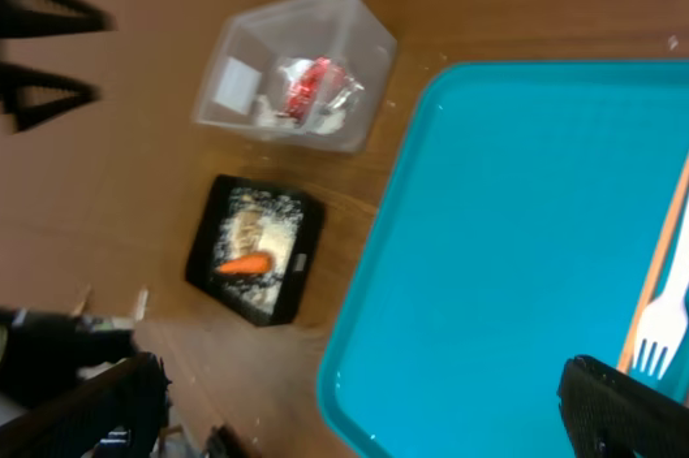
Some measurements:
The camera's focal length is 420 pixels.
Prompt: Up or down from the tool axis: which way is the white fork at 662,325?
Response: Down.

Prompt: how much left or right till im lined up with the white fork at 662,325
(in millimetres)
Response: 204 millimetres right.

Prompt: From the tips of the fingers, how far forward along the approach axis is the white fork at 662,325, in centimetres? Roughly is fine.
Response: Around 16 centimetres.

